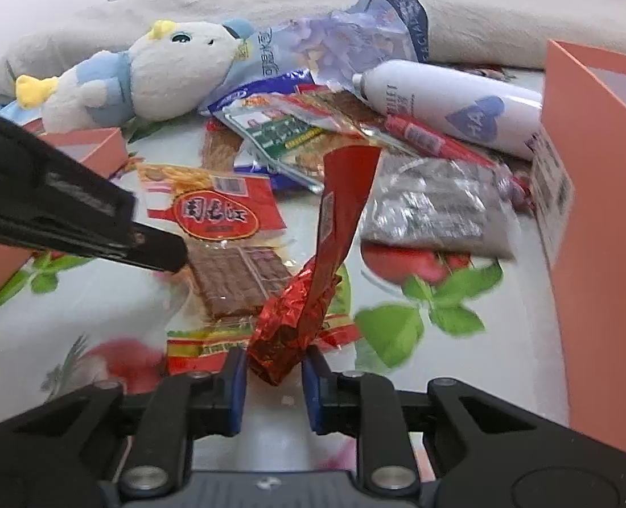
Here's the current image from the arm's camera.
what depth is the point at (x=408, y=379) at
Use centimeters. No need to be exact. Around 18 cm.
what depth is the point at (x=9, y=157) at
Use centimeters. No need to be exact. Around 8 cm.
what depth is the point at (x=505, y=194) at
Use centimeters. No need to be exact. Around 25 cm.
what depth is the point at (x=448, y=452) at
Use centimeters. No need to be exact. Around 7 cm.
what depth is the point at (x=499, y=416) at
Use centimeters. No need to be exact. Around 8 cm.
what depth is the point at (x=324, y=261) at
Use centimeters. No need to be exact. Around 12 cm.
